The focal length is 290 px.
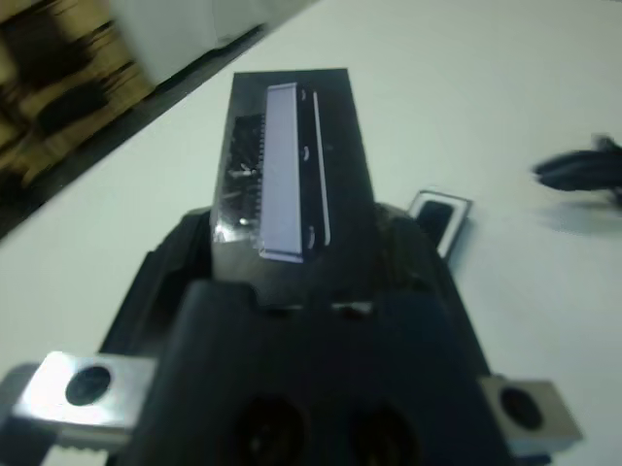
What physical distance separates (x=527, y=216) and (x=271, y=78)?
10.71 inches

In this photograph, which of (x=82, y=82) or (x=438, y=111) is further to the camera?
(x=82, y=82)

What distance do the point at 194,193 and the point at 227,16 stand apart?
2817mm

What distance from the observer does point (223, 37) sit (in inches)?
99.74

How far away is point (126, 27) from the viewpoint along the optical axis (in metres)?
2.074

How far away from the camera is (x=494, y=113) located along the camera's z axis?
35.7 centimetres

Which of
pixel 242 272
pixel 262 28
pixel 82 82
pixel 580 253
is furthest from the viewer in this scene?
pixel 262 28

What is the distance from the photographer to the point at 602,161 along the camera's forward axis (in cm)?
22.1

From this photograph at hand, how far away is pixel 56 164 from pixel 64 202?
2164mm

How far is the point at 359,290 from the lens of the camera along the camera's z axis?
79 millimetres

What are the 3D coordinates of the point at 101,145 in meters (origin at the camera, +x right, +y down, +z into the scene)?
(-1.464, -0.682, 2.175)

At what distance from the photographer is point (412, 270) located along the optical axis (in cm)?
7.7

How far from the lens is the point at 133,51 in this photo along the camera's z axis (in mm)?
2167

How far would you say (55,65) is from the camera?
1867 mm

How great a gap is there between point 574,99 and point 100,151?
2564mm

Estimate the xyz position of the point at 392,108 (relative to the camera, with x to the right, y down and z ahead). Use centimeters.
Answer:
(14.1, -18.2, 41.3)

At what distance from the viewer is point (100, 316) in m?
0.324

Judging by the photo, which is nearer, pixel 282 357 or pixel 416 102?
pixel 282 357

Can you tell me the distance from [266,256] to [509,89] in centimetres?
46.0

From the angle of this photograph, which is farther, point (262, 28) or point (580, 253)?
point (262, 28)

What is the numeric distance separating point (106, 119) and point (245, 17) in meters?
1.524

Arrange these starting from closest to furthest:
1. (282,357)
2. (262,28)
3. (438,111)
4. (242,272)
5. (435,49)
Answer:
(282,357), (242,272), (438,111), (435,49), (262,28)

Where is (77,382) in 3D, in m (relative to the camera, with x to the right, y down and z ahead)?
(-0.039, 0.027, 0.051)
